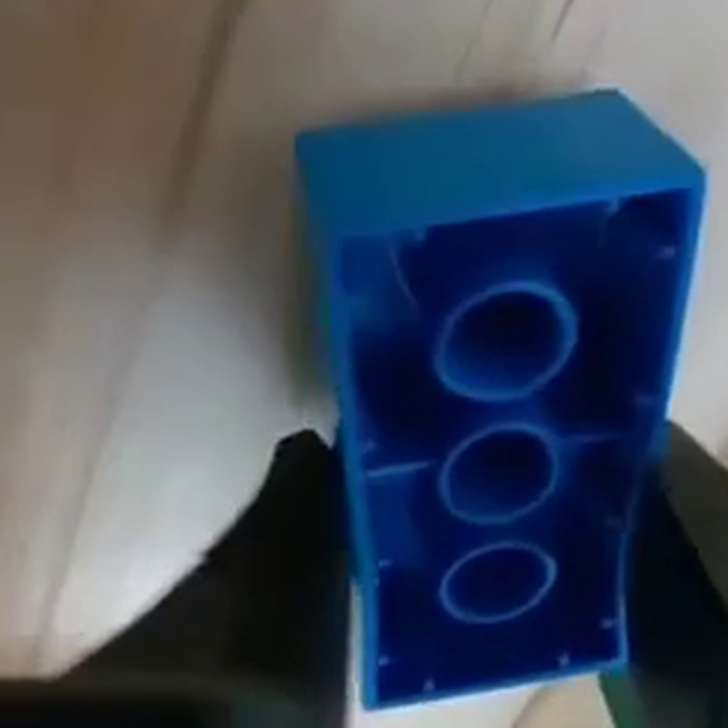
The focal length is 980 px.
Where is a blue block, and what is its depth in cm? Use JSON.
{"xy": [499, 219], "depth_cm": 8.5}
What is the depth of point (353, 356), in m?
0.090
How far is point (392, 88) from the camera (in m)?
0.098
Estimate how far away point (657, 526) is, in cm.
8.3
